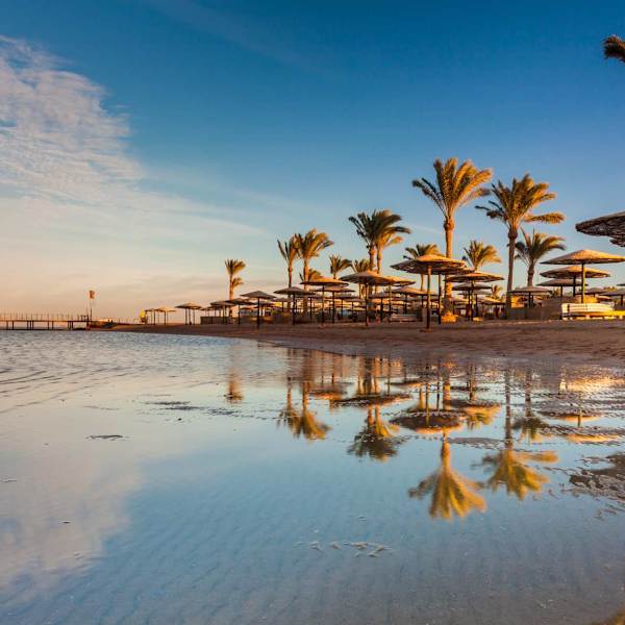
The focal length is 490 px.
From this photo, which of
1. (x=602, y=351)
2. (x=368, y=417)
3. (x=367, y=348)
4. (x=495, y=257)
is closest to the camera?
(x=368, y=417)

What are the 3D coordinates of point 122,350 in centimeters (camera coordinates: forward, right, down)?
(1828, -711, 142)

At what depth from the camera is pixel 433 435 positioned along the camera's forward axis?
13.1 ft

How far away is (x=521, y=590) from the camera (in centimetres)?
164

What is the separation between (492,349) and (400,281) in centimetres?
1719

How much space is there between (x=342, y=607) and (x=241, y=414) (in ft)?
11.9

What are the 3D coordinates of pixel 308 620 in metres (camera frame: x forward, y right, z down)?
(1.49, -0.01, 0.94)

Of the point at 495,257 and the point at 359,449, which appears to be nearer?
the point at 359,449

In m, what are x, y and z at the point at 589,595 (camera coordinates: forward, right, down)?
(1.59, 0.90, 0.92)

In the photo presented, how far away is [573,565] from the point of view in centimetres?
179

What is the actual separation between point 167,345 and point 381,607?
2284 cm

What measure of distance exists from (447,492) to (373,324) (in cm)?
2772

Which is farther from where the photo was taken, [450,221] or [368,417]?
[450,221]

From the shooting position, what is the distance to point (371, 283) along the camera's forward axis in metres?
30.0

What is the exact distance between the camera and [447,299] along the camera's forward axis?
3145 centimetres

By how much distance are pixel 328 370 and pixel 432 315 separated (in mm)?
24143

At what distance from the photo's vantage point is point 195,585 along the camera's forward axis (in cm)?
171

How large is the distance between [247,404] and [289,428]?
148 centimetres

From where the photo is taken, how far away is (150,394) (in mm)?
6691

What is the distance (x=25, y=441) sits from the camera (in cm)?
390

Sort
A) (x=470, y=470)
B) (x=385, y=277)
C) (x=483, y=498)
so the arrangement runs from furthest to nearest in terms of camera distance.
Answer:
(x=385, y=277), (x=470, y=470), (x=483, y=498)

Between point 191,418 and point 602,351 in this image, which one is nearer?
point 191,418

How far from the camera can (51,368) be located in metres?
10.8
